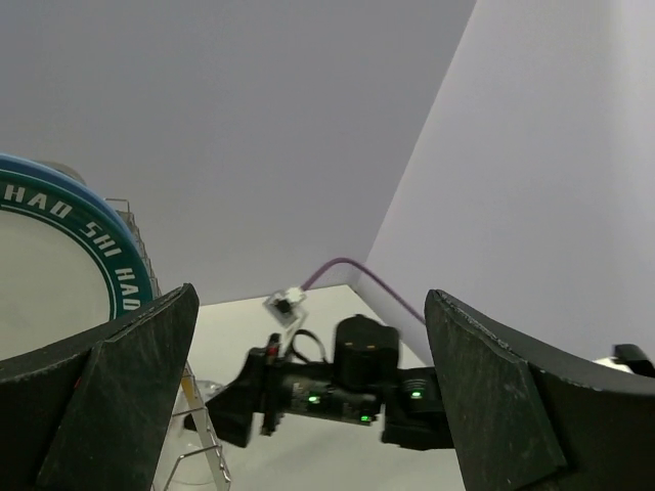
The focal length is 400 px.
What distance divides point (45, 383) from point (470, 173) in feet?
3.163

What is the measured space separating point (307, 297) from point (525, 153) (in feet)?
2.066

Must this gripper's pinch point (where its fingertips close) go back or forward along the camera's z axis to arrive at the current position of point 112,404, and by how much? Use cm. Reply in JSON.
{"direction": "back", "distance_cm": 5.7}

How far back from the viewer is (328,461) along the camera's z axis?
27.21 inches

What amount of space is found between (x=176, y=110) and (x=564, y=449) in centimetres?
71.3

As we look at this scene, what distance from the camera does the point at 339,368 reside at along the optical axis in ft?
1.378

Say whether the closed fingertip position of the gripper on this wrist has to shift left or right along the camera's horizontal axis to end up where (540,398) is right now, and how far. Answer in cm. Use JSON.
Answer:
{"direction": "right", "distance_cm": 4.4}

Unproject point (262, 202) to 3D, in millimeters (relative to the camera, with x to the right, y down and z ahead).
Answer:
(-137, -100, 868)

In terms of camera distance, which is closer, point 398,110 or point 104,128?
point 104,128

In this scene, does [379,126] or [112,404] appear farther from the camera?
[379,126]

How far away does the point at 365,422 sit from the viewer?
0.431 metres

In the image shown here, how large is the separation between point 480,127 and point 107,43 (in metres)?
0.744

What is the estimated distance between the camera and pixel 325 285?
115.8cm

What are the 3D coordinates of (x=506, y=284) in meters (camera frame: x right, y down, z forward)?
(0.396, 0.081, 0.877)

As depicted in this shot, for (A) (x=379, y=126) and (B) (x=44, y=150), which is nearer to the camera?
(B) (x=44, y=150)

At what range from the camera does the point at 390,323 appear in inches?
45.01

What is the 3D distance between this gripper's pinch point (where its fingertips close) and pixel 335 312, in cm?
93.7

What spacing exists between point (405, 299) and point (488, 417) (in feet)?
3.365

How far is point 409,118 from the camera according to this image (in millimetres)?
977

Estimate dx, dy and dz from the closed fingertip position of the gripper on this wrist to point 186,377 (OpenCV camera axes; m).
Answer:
(-0.101, 0.082, 0.157)

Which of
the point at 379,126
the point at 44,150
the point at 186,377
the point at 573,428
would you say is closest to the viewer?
the point at 573,428

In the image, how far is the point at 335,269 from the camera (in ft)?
3.743

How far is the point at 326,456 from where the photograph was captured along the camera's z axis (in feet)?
2.296

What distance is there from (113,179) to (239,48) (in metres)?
0.305

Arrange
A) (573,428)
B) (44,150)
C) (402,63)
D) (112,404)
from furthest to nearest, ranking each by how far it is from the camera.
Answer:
(402,63) → (44,150) → (112,404) → (573,428)

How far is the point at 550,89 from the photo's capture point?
2.584 ft

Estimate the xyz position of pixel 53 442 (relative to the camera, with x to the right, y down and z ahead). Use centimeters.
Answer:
(-5.0, 3.6, 7.3)
